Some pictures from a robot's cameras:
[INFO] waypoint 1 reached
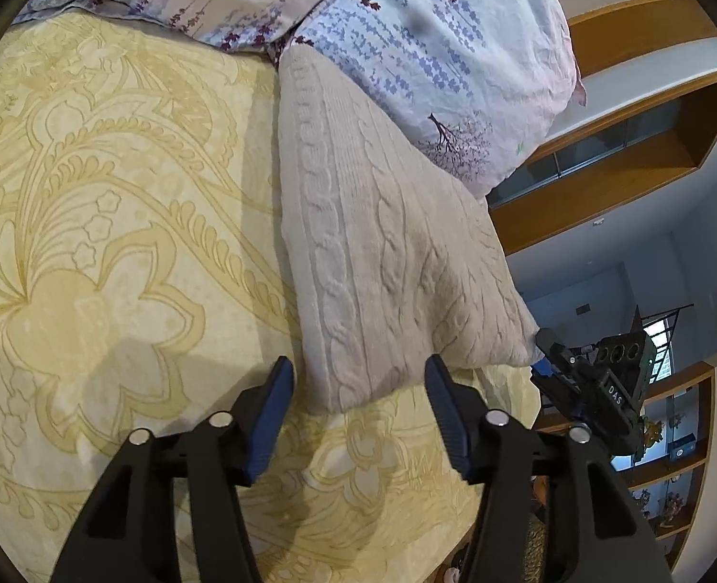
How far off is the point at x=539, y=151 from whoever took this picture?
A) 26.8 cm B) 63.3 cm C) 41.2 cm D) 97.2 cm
B
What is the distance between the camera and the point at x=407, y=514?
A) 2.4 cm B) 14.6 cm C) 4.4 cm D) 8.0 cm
B
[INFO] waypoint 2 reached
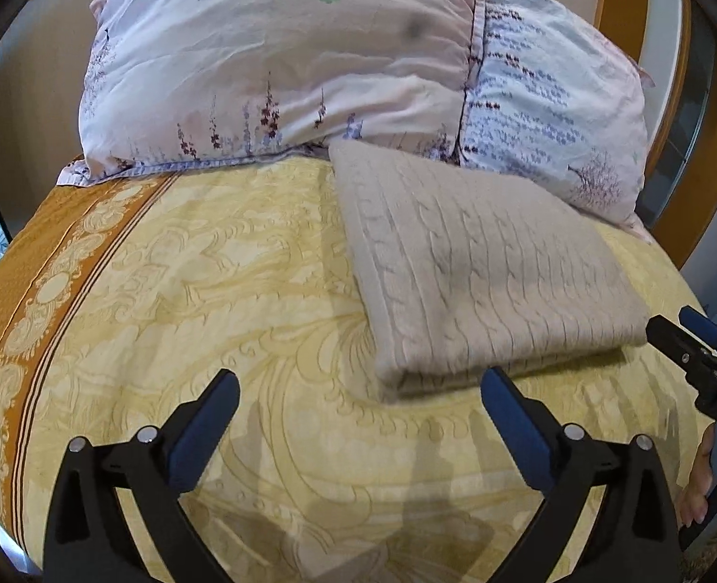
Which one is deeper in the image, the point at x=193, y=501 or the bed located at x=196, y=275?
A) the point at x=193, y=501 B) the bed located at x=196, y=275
B
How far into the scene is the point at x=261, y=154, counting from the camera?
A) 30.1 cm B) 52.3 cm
A
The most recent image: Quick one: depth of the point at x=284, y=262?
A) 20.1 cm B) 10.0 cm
A
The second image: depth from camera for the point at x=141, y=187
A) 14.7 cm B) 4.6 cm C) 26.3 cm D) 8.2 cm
C
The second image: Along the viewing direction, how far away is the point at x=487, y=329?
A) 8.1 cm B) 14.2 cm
B
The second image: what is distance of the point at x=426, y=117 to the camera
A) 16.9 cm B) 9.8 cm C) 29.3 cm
C
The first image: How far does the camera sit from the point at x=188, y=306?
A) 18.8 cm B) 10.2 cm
B
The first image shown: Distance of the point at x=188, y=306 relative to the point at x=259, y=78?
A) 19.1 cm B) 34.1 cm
A
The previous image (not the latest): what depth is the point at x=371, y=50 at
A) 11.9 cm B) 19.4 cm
B
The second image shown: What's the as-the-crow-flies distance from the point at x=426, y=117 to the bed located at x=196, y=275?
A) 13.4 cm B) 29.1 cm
B
